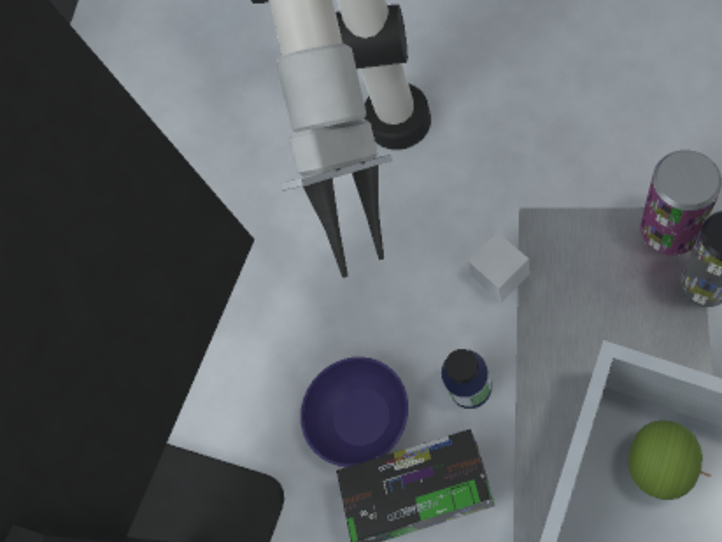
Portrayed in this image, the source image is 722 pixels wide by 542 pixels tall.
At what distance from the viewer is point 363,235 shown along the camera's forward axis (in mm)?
910

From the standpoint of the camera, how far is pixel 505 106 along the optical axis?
93.2 cm

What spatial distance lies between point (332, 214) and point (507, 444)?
34.1 cm

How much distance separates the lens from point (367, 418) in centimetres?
82.9

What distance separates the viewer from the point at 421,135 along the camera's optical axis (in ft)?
3.04

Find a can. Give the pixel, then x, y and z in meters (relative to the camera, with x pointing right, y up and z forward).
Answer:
[719,258], at (0.324, 0.010, 0.675)

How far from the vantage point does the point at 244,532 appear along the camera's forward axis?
0.81m

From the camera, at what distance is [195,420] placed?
875mm

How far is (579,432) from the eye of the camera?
661 mm

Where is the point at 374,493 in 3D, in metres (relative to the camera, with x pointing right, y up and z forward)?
(0.015, -0.201, 0.732)

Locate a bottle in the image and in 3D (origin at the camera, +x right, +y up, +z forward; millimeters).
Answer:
(467, 377), at (99, -98, 729)

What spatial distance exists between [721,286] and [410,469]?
344 mm

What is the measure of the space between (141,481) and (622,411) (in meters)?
0.45

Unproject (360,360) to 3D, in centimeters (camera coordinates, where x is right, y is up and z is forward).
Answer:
(0.2, -9.0, 82.0)

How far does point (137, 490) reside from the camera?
0.71 meters
